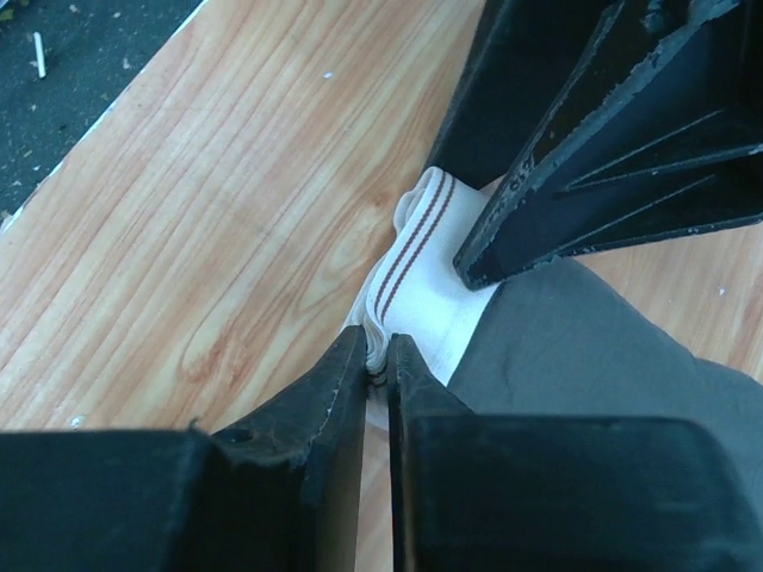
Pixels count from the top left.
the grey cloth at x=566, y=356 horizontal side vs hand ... right
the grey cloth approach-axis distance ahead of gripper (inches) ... 0.8
